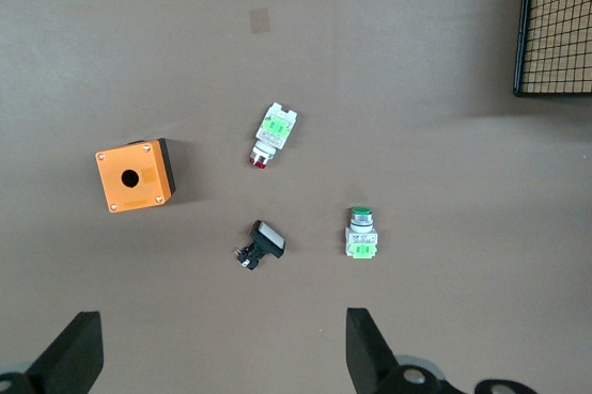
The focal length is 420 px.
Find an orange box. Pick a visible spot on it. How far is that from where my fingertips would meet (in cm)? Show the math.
Where the fingertips would meet: at (227, 319), depth ~ 16.4 cm
Orange box: at (137, 178), depth ~ 51.6 cm
Forward = object depth - fingertip depth = 51.6 - 16.4 = 35.2 cm
Right of the fingertips ~ -13.4 cm
Down from the fingertips ~ -4.2 cm
Total distance = sqrt(forward**2 + right**2 + down**2) = sqrt(35.2**2 + (-13.4)**2 + (-4.2)**2) = 37.9 cm
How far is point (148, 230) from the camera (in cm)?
57.4
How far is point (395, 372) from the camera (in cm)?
10.9
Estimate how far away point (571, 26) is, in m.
0.499
